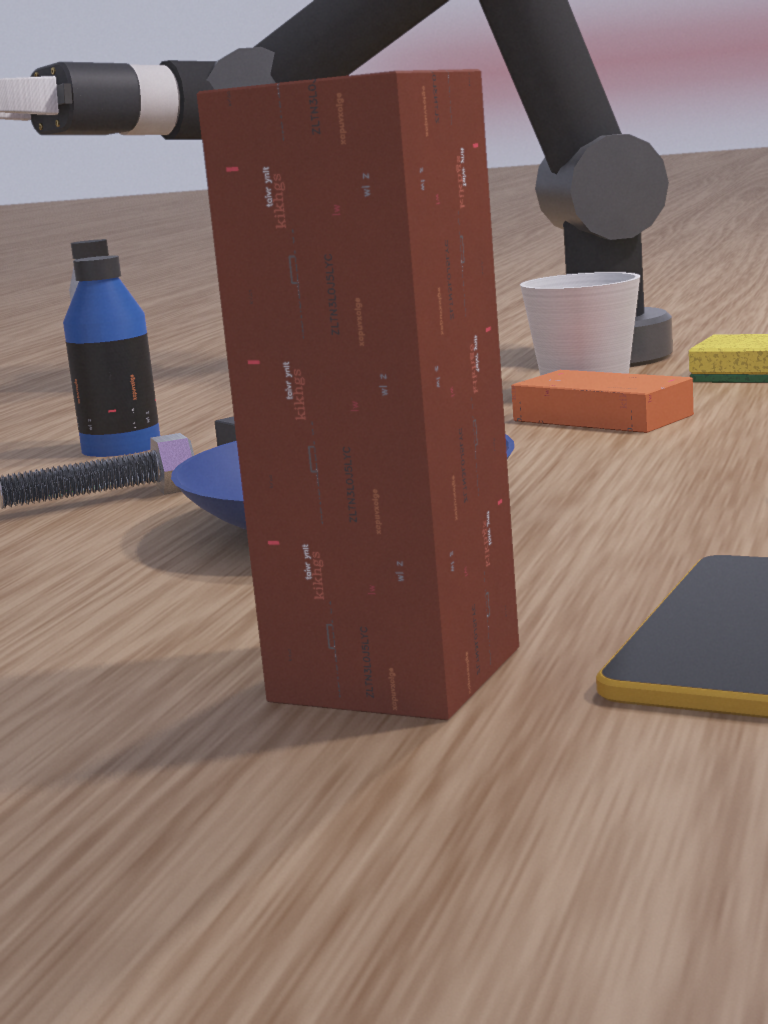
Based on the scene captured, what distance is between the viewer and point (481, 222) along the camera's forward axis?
512 mm

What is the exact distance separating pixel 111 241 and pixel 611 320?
2.303m

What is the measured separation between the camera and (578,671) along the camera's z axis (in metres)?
0.534

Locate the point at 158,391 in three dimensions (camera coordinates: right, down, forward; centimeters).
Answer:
(-18.6, -10.0, 121.0)

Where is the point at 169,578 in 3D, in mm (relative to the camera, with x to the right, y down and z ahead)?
(-101, 31, 692)

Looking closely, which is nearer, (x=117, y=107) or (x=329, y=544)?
(x=329, y=544)

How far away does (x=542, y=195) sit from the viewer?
1159 mm

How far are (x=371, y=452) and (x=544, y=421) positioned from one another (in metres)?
0.483

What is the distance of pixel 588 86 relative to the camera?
42.93 inches

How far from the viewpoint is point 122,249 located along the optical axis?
2.870 m

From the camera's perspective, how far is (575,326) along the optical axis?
3.281 feet

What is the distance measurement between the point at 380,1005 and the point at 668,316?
87.6 cm

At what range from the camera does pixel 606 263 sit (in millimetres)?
1125

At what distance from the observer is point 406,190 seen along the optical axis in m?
0.455

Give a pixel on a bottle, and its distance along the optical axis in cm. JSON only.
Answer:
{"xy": [109, 362], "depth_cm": 95.8}

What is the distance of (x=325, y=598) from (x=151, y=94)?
69.3 centimetres

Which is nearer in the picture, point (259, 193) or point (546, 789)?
point (546, 789)
